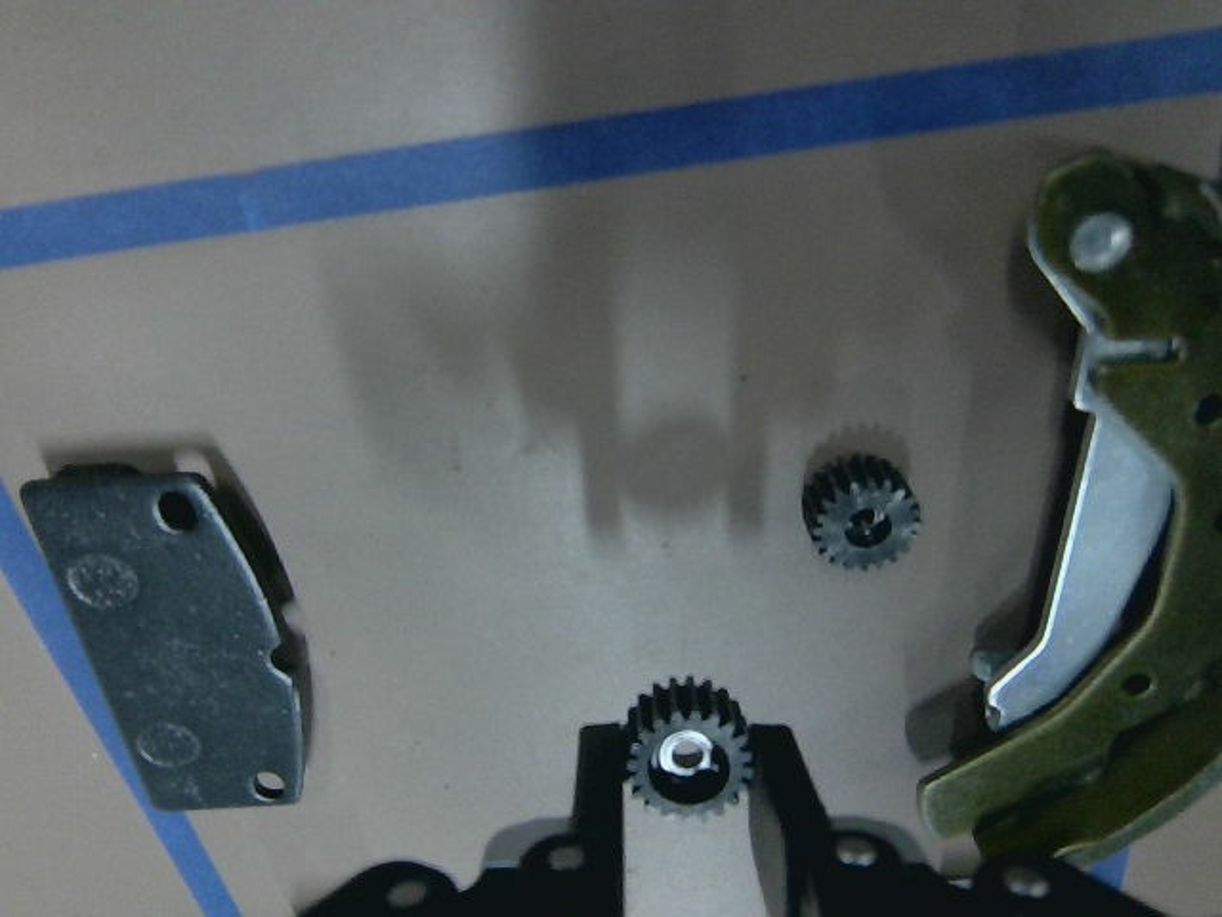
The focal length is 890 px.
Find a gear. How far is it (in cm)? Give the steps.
Position in the image: (690, 755)
Edge pixels: (689, 677), (689, 814)
Size in pixels = 814 − 677 = 137 px
Real size ≈ 2.2 cm
Distance = focal length × real size ÷ size in pixels = 890 × 2.2 ÷ 137 = 14.3 cm
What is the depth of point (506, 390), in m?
0.17
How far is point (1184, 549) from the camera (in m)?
0.17
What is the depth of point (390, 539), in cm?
19.3
